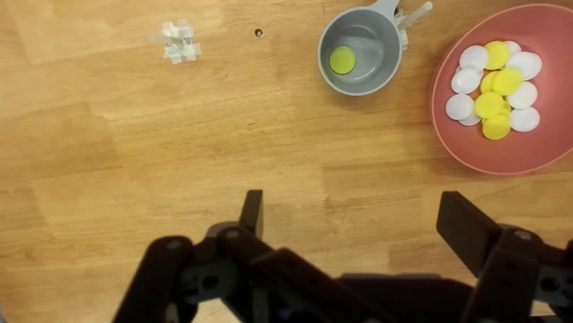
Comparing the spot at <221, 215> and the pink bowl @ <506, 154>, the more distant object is the spot at <221, 215>.
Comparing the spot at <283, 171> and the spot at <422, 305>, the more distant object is the spot at <283, 171>.
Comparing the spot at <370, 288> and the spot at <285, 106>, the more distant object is the spot at <285, 106>.
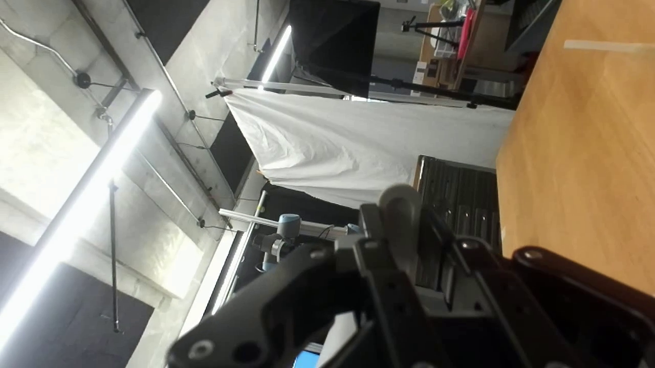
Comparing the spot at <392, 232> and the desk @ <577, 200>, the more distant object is the desk @ <577, 200>.
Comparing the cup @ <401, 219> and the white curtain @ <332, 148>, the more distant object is the white curtain.
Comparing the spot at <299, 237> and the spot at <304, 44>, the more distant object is the spot at <299, 237>.
